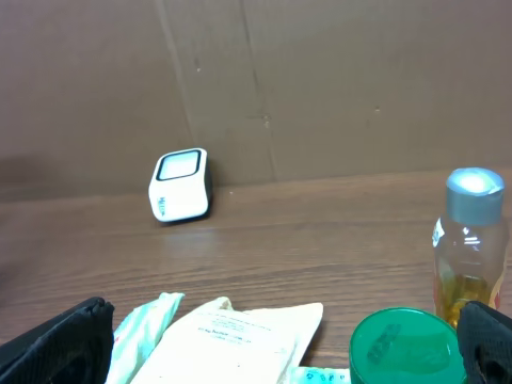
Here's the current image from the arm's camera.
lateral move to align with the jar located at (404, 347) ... right: 6 centimetres
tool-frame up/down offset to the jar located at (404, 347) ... down: 9 centimetres
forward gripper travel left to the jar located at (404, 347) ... 7 centimetres
